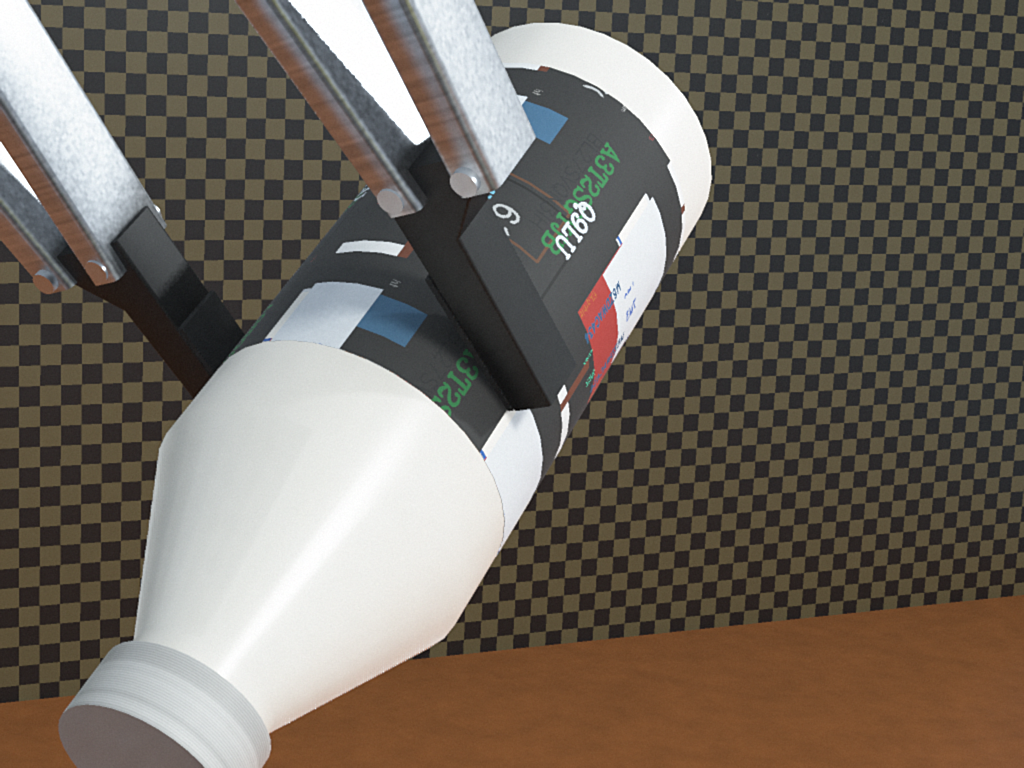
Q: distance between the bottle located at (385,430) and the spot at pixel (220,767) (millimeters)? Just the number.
59

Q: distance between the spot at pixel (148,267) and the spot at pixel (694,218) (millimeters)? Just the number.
112

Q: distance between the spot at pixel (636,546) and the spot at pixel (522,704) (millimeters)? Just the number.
472

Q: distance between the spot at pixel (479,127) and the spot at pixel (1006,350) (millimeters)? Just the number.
3681

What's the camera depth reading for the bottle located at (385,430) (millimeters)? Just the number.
309

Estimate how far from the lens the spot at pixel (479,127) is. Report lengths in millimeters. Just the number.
287

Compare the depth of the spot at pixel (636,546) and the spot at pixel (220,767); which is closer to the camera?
spot at pixel (220,767)

